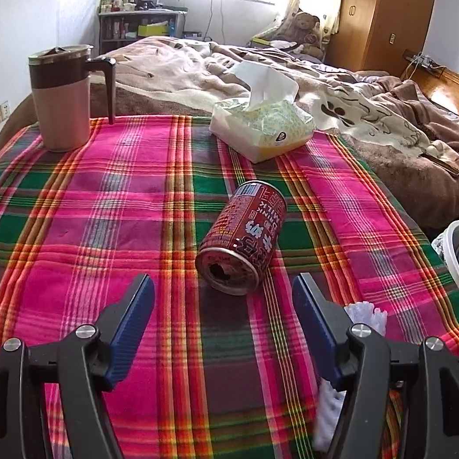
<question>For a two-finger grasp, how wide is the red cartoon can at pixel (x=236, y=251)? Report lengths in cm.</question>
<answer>That'd be about 4.7 centimeters.</answer>
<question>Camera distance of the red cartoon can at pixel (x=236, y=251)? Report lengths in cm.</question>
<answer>17.2 centimeters.</answer>
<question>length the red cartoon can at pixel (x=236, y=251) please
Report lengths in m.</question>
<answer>Around 0.096 meters, longest side.</answer>
